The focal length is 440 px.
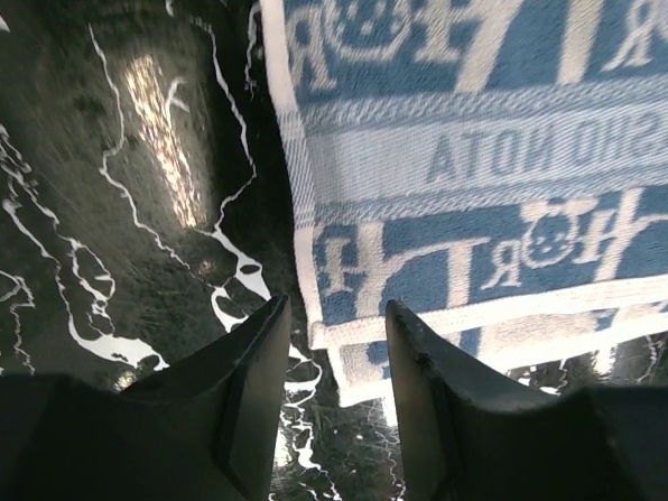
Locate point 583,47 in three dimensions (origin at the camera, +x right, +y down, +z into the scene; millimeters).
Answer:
(81, -66, 140)

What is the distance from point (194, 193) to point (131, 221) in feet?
0.079

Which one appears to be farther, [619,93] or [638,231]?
[638,231]

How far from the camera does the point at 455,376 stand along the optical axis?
81 mm

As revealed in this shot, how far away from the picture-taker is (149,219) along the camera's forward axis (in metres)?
0.153

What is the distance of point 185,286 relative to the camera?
6.65 inches

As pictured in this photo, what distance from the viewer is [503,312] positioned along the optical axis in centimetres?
19.3

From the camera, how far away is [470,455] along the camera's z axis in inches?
2.14

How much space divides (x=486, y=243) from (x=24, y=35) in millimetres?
165

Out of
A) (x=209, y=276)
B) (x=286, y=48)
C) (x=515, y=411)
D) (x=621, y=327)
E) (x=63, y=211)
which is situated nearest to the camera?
(x=515, y=411)

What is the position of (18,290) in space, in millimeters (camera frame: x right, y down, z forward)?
(-113, 15, 158)

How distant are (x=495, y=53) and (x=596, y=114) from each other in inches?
1.92

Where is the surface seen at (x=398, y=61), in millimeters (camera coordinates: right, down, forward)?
(20, -57, 132)

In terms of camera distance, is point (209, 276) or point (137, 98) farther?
point (209, 276)

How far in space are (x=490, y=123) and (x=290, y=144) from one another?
6.8cm

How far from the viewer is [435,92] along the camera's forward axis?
0.455 feet

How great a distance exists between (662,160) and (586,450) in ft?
0.597

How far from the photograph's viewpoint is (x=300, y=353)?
7.72 inches

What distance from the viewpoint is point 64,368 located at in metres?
0.177

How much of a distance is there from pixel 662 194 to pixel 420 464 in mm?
165

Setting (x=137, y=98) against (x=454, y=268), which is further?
(x=454, y=268)

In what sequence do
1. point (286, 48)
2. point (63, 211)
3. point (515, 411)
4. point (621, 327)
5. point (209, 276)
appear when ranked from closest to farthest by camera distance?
point (515, 411) → point (286, 48) → point (63, 211) → point (209, 276) → point (621, 327)

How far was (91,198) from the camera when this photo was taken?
0.481 feet
